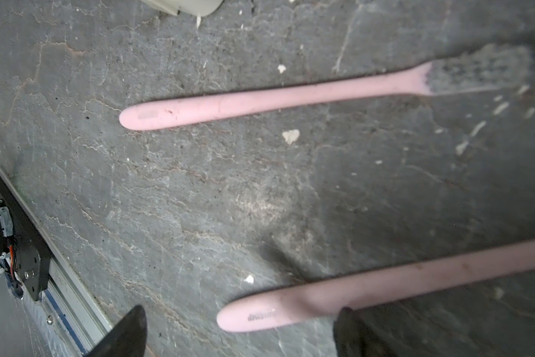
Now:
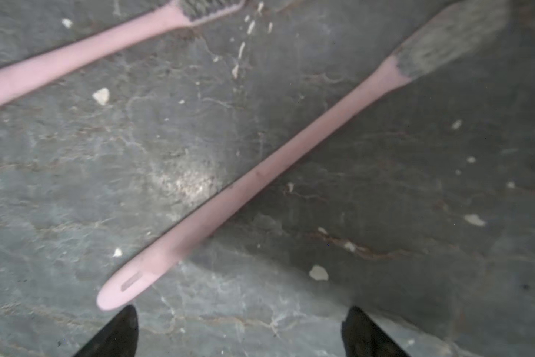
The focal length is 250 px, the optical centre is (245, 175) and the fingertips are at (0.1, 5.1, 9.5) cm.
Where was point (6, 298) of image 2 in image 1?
[132, 275]
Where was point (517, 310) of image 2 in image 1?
out of view
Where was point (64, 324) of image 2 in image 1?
[171, 320]
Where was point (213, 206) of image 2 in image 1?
[388, 278]
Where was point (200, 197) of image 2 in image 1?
[366, 261]
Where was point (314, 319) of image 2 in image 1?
out of view
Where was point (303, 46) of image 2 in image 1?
out of view
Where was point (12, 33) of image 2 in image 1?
[228, 68]
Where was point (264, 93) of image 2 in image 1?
[495, 179]
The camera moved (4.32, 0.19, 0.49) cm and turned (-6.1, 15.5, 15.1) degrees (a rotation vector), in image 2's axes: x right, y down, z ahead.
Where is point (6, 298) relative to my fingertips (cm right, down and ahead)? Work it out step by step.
In image 1: (132, 275)
Lens distortion: small
With the camera's turn undone = (132, 275) rotated by (6.1, -15.5, -15.1) degrees = (78, 297)
Shift in x = 78 - 6 = 72 px
Pixels from centre = 78 - 245 = -167 px
Depth = (focal length · move right - pixels from centre · move ahead) / shift = (250 · 4.32 - (-167) · 0.49) / 72 = (1080 - (-81.83)) / 72 = 1161.83 / 72 = 16.1 cm
Right of the camera ≈ -15.4 cm
Down from the camera ≈ 7.5 cm
From the fingertips = (right, down, depth) - fingertips = (-15.4, 7.5, 16.1) - (0.1, 5.1, 9.5) = (-15.5, 2.4, 6.6) cm
Is that point where the fingertips would close? no
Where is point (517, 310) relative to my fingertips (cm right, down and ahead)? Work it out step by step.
In image 1: out of view, so can't triangulate
Estimated depth ≈ 8.8 cm
Right of the camera ≈ 9.6 cm
Down from the camera ≈ 4.5 cm
From the fingertips = (right, down, depth) - fingertips = (9.6, 4.5, 8.8) - (0.1, 5.1, 9.5) = (9.5, -0.6, -0.7) cm
Is that point where the fingertips would close? no
